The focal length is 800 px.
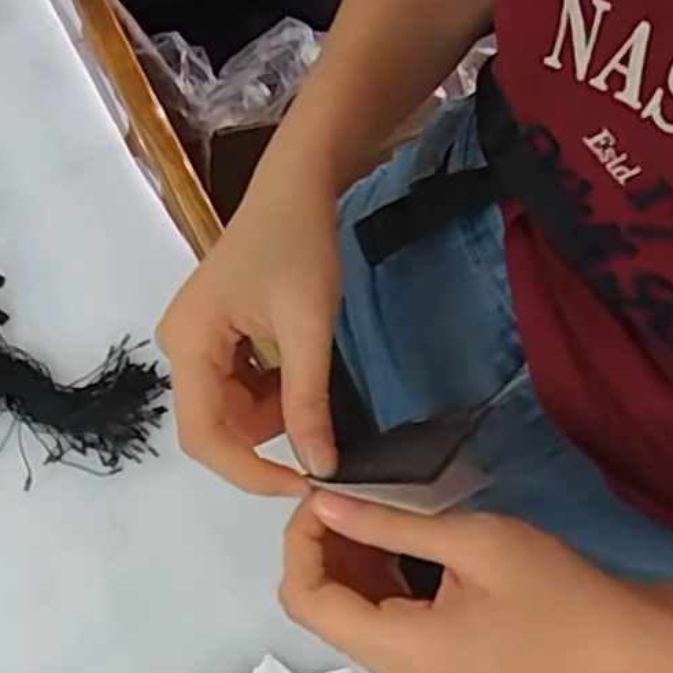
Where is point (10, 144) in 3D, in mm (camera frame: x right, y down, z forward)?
(-202, -118, 475)

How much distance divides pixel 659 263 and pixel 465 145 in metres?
0.164

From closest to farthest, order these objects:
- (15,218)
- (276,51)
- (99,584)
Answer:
1. (99,584)
2. (15,218)
3. (276,51)

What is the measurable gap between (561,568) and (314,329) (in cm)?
11.8

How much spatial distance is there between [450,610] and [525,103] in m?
0.190

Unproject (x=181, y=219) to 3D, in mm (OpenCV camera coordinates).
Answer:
(-96, -72, 484)

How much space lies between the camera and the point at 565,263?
355 millimetres

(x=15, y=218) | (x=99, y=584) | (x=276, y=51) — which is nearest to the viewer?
(x=99, y=584)

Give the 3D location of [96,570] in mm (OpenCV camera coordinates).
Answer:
(-125, 121, 420)

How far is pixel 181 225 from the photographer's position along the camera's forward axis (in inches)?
19.05

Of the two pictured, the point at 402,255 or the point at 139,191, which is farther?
the point at 139,191

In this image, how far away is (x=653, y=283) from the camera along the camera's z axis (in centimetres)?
30.2

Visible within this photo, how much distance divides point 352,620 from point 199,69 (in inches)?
22.22

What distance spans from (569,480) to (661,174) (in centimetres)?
17.0

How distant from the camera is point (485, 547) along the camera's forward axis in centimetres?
28.4

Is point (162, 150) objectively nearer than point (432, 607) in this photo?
No

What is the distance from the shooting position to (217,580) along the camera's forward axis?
0.421 m

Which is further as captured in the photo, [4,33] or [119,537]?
[4,33]

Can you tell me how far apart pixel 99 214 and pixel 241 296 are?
218 mm

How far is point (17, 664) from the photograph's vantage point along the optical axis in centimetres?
40.4

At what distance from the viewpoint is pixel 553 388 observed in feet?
1.224

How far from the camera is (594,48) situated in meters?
0.278

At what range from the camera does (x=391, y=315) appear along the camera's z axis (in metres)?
0.449
